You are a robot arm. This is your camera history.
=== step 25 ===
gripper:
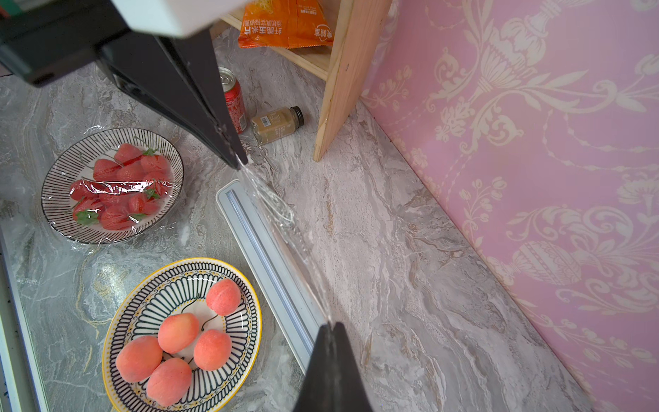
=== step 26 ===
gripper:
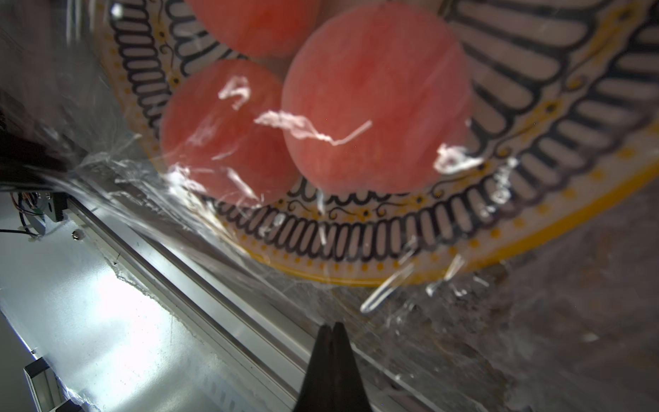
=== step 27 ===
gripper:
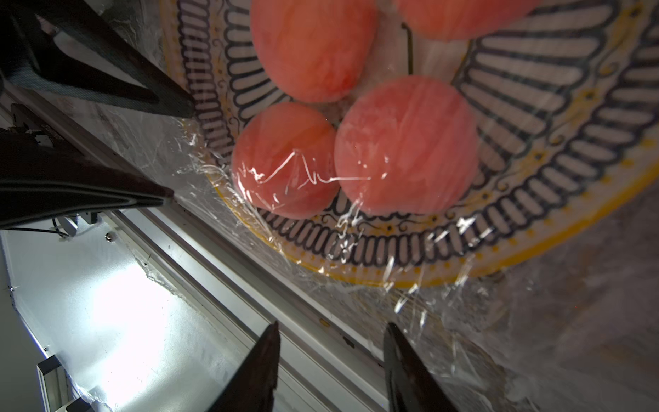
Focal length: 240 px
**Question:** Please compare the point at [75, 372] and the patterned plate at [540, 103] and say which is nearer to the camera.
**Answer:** The patterned plate at [540, 103]

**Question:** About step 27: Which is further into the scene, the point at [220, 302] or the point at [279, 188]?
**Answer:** The point at [220, 302]

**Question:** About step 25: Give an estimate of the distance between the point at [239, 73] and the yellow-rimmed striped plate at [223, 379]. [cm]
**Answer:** Approximately 58 cm

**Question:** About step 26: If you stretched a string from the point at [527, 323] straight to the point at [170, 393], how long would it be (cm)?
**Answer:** Approximately 34 cm

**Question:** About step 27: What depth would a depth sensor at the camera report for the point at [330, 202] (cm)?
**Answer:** Approximately 11 cm

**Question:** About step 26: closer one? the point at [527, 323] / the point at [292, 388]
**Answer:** The point at [527, 323]

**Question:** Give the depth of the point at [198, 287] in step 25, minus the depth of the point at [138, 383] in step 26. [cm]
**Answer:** 9 cm

